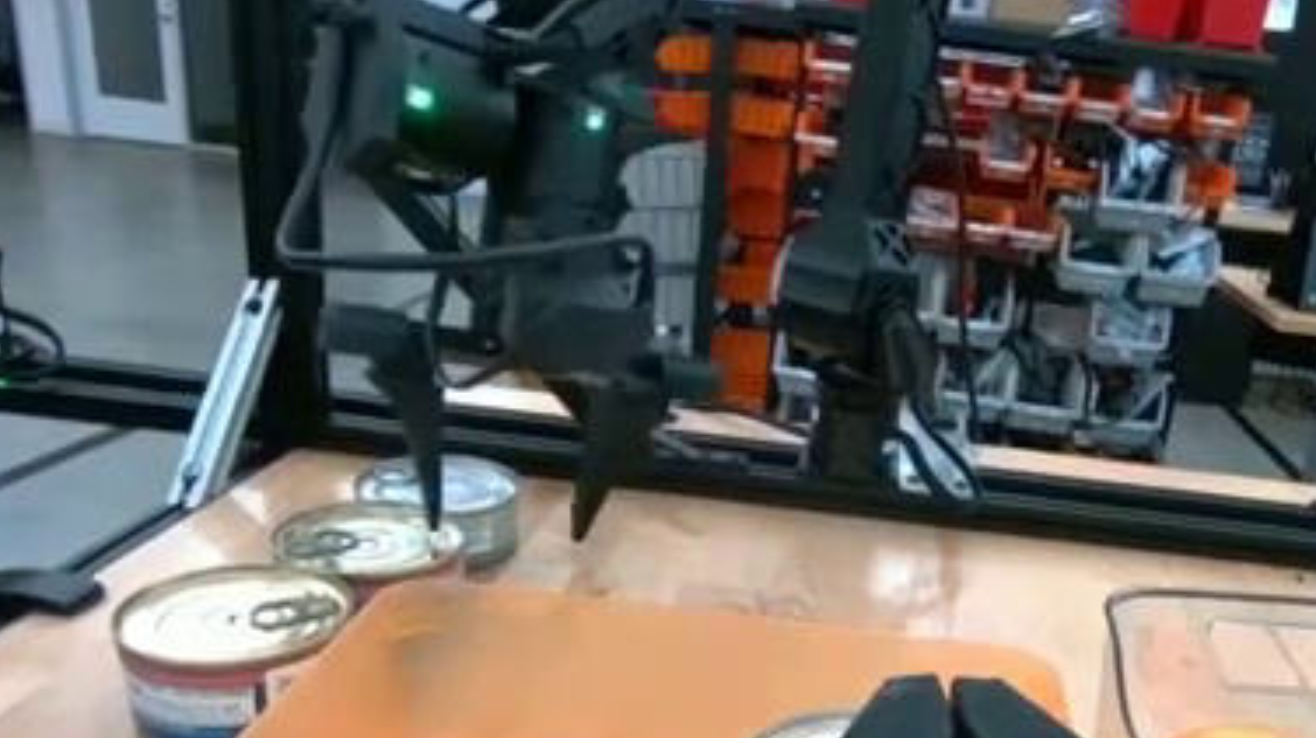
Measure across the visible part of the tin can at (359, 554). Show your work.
Actual size ≈ 7.7 cm
Edge pixels: (274, 554), (463, 554)
Apparent size = 463 - 274 = 189 px
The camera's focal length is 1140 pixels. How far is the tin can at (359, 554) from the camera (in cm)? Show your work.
Distance from the camera = focal length · actual size / apparent size = 1140 · 7.7 / 189 = 46.4 cm
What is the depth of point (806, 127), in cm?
217.2
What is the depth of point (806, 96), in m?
2.152
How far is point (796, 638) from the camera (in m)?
0.446
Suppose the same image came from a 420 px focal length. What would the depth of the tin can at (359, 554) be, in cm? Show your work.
Distance from the camera = focal length · actual size / apparent size = 420 · 7.7 / 189 = 17.1 cm
